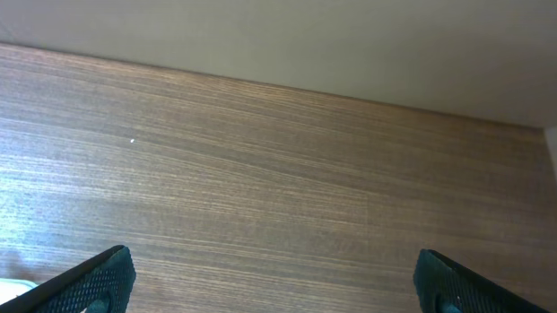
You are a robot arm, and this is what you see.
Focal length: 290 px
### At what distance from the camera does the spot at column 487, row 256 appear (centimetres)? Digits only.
38.7

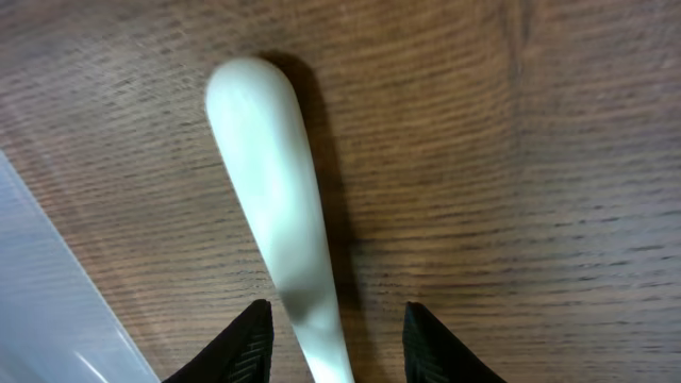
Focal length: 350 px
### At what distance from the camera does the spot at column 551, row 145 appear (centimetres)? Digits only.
7.5

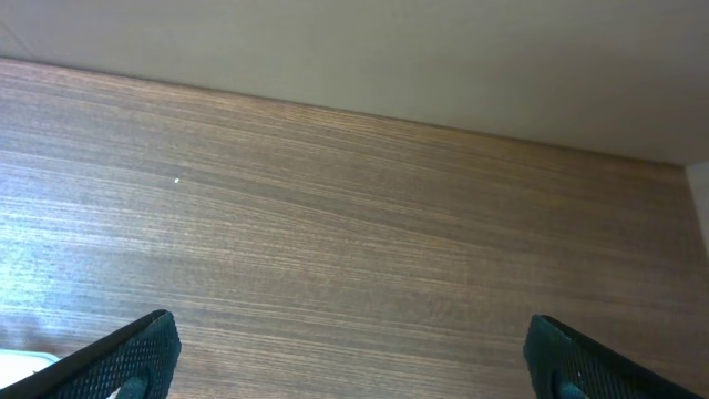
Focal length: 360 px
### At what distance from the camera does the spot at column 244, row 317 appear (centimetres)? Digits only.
31.9

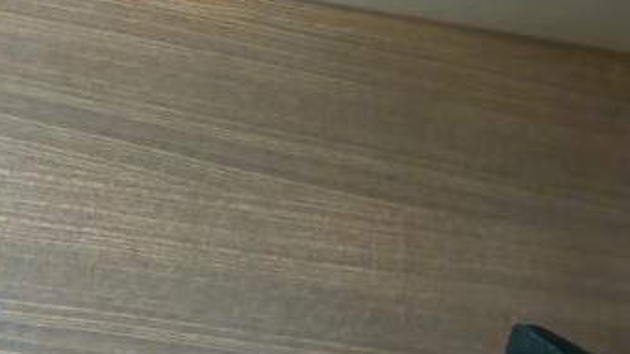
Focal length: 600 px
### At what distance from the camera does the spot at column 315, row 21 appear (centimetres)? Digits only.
41.1

